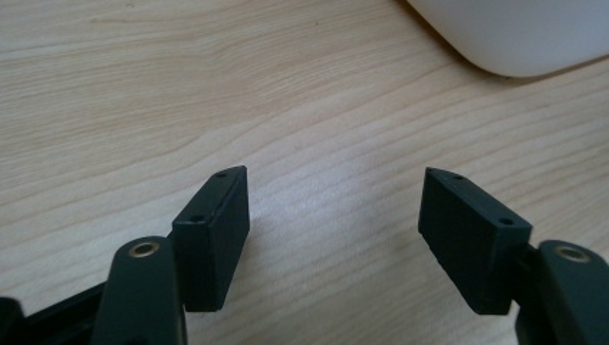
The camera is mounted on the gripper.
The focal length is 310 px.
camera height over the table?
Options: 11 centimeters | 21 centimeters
11 centimeters
